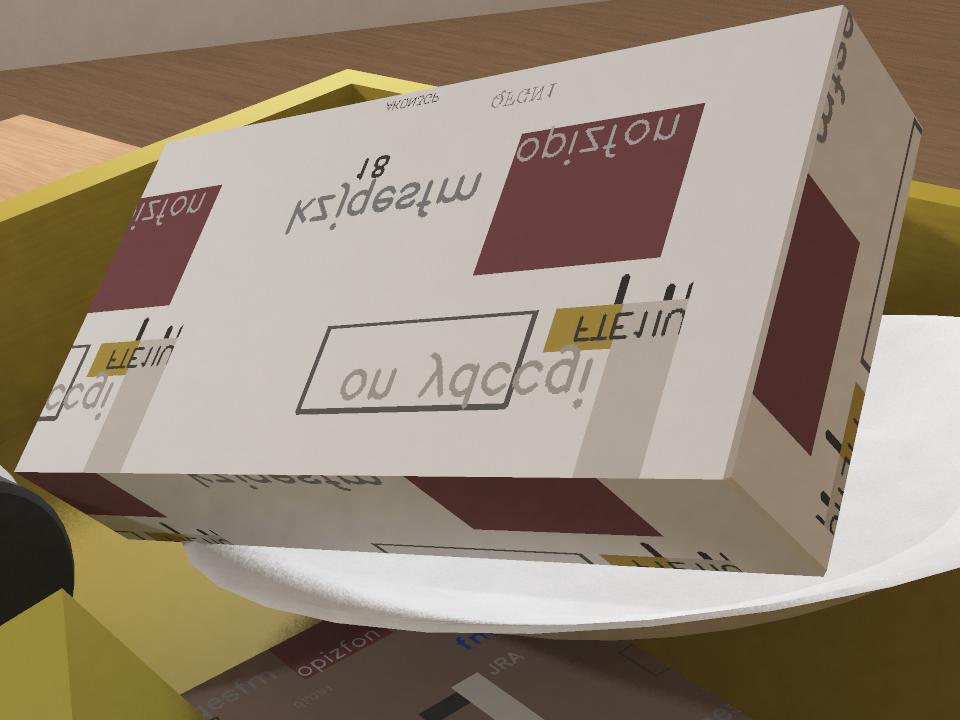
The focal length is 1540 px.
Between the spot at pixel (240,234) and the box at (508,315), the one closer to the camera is the box at (508,315).
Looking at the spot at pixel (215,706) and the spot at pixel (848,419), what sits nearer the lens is the spot at pixel (848,419).
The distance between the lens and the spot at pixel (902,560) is 31.1 cm.
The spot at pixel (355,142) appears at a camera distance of 32.9 cm.
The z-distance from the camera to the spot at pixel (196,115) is 294.9 cm.
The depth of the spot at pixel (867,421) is 41.4 cm.
